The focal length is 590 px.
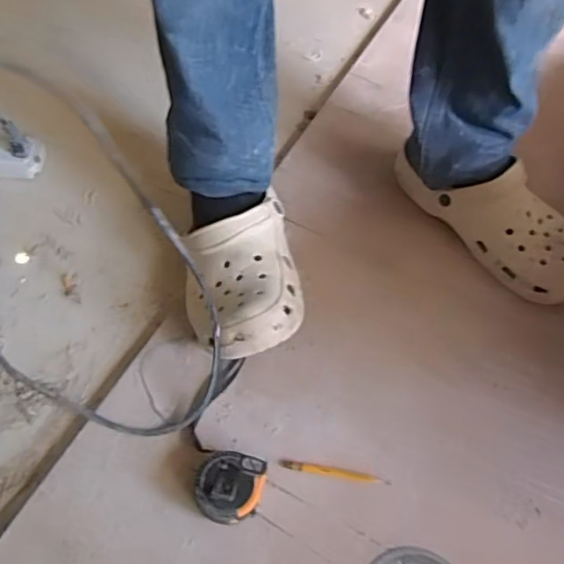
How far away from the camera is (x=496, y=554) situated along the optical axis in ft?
1.725

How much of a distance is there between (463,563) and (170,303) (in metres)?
0.388

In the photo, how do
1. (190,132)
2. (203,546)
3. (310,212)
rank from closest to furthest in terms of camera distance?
(203,546)
(190,132)
(310,212)

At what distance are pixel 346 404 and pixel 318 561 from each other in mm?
149

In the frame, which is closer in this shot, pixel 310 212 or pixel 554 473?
pixel 554 473

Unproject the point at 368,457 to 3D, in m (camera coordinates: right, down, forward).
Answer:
(0.084, 0.169, 0.567)

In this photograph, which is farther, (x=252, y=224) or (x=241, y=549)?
(x=252, y=224)

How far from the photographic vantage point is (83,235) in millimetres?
711

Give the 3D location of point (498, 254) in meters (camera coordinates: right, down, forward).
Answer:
(0.247, -0.031, 0.674)

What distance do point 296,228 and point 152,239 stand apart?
175 millimetres

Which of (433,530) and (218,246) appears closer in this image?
(433,530)

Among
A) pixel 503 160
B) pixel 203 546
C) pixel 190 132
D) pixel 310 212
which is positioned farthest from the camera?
pixel 310 212

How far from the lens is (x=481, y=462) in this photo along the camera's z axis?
1.917ft

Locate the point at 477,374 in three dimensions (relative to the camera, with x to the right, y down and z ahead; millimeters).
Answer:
(216, 102, 653)

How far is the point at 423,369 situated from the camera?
0.647m

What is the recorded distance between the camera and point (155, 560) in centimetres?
50.8

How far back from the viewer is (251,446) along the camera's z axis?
0.570 m

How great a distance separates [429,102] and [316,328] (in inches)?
10.82

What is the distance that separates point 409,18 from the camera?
101.4 centimetres

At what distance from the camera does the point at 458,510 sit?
54.8cm

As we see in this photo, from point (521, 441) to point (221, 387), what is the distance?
1.019 feet

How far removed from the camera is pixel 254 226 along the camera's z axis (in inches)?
24.21

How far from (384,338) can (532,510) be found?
223 millimetres
